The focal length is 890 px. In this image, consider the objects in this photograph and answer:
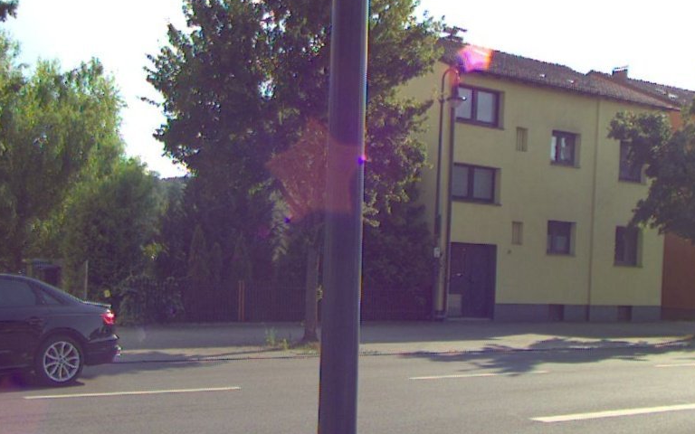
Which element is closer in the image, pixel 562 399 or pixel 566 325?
pixel 562 399

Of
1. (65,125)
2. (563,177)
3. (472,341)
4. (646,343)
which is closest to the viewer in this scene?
(472,341)

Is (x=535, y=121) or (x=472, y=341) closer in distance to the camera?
(x=472, y=341)

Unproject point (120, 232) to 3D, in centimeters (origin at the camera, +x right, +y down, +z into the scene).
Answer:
(-628, 39, 2402)

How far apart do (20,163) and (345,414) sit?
2048 cm

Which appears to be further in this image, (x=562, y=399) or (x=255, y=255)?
(x=255, y=255)

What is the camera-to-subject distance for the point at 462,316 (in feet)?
85.1

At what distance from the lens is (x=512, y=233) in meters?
28.7

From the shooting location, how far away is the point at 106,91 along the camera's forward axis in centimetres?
2922

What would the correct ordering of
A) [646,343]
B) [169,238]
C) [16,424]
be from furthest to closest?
[169,238]
[646,343]
[16,424]

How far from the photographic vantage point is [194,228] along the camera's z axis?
71.8 ft

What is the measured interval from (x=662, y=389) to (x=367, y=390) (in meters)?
4.03

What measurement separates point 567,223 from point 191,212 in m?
12.3

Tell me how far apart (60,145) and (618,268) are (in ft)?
62.2

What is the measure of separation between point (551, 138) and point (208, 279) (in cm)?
1341

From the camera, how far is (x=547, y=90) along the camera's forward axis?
29.4 meters

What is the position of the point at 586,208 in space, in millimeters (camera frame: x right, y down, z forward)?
(7606, -211, 30701)

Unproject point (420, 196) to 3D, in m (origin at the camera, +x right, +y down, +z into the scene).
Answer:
(2.01, -0.54, 26.77)

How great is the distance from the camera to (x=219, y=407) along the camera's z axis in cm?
933

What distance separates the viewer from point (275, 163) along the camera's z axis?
56.5ft

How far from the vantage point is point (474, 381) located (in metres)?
12.8

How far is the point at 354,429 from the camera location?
8.36m

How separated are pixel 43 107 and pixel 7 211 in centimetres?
487
